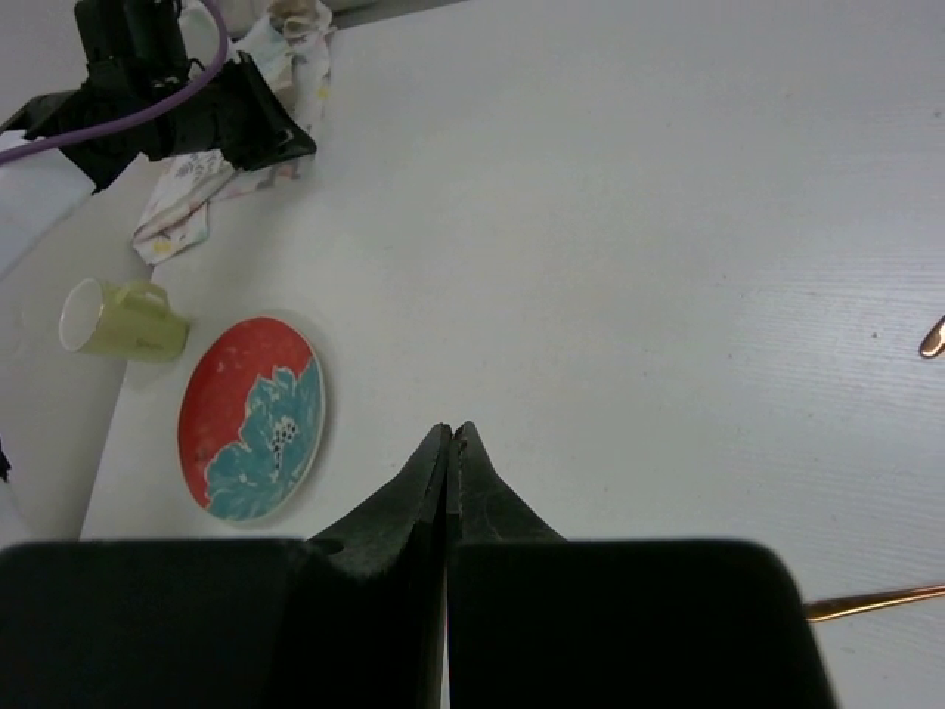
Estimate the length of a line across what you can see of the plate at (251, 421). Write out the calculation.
Real span ≈ 21.0 cm
Opposite edges: (219, 518), (284, 323)
Span in pixels = √((284 - 219)² + (518 - 323)²) = 206 px
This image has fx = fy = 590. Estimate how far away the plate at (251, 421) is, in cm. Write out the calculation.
Distance from the camera = focal length · real span / span in pixels = 590 · 21.0 / 206 = 60.1 cm
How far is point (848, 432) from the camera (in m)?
0.36
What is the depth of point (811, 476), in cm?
36.9
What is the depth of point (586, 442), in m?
0.44
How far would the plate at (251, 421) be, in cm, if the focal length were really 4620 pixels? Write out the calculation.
Distance from the camera = focal length · real span / span in pixels = 4620 · 21.0 / 206 = 471.0 cm
